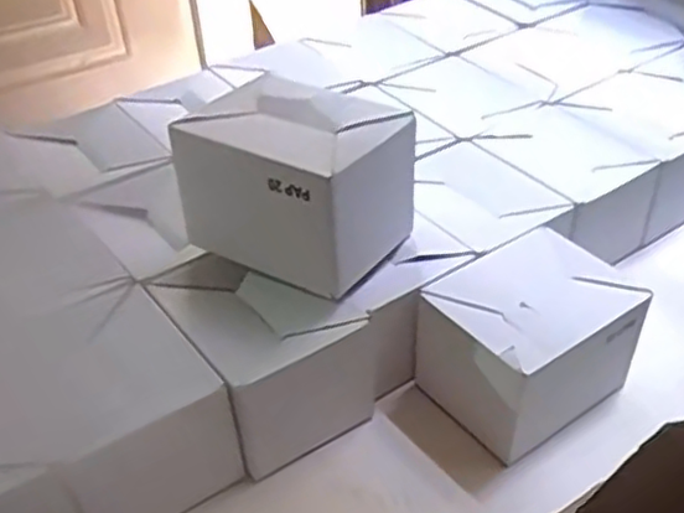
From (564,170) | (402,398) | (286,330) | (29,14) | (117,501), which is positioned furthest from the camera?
(29,14)

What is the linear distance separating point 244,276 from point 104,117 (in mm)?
271

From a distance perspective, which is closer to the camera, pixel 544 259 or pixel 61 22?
pixel 544 259

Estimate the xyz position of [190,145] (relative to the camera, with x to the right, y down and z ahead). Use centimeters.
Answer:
(-8.8, -6.3, 47.5)

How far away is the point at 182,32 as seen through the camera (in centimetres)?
269.2

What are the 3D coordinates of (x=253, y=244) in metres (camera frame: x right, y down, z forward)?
(-0.055, -0.006, 0.499)

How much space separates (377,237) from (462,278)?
0.06 meters

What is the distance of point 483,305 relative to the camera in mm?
475

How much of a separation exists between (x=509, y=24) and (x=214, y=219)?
0.43 m

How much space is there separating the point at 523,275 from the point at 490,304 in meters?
0.04

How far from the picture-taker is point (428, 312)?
1.612 feet

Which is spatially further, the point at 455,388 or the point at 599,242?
the point at 599,242

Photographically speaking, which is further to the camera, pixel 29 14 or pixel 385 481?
pixel 29 14

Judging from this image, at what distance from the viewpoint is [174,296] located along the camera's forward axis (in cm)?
50.0

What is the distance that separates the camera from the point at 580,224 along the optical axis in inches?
22.15

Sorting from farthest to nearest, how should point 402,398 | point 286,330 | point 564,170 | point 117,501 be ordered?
1. point 564,170
2. point 402,398
3. point 286,330
4. point 117,501

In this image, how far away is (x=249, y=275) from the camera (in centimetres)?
51.1

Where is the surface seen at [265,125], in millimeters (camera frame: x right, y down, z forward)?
(-44, -74, 473)

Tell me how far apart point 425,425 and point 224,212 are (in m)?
0.19

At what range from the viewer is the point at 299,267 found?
485mm

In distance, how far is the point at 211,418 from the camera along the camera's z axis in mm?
438

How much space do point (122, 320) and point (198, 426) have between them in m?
0.09

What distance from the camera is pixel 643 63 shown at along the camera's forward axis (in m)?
0.73
